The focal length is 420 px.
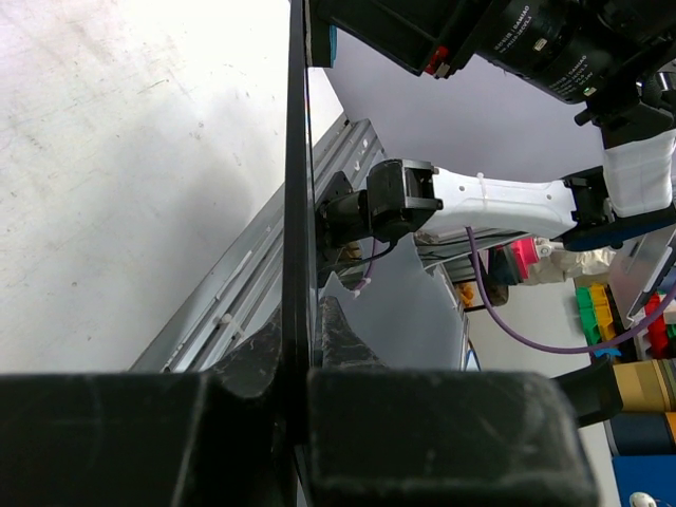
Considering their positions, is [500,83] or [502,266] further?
[502,266]

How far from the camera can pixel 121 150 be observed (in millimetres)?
329

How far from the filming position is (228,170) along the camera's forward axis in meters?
0.429

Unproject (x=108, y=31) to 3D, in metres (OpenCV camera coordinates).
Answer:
(-0.186, -0.189, 0.343)

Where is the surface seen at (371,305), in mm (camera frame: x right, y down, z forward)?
(62, 73, 632)

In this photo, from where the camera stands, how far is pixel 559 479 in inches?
1.15

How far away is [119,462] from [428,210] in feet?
1.505

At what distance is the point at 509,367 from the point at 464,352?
1.854 metres

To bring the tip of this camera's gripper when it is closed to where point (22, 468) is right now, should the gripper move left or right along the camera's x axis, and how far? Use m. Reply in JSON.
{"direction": "left", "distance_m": 0.017}

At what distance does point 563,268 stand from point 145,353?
5.086ft

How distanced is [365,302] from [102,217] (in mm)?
398

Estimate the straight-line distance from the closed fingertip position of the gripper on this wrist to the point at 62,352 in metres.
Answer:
0.205

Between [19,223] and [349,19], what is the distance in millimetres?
246

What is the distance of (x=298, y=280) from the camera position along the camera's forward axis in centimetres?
9.3

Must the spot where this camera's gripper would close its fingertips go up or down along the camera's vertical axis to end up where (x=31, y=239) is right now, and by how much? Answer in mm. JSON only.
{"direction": "up", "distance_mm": 28}

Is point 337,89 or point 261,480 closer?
point 261,480

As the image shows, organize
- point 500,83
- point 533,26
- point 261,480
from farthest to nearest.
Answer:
point 500,83
point 533,26
point 261,480

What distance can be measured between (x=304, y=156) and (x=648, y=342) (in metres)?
2.919

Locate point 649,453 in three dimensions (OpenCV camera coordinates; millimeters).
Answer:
(1535, 944, 1976)

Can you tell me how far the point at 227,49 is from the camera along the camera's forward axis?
47.3cm

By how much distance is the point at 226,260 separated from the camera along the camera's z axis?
0.402 meters

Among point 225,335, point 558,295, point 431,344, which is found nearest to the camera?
point 225,335

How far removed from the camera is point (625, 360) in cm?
234.3

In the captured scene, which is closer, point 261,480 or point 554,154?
point 261,480

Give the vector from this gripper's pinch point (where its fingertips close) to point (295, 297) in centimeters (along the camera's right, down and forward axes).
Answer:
(-0.2, -0.8, -5.7)

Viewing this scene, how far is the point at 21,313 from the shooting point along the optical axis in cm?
24.7

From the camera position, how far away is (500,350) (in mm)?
2674
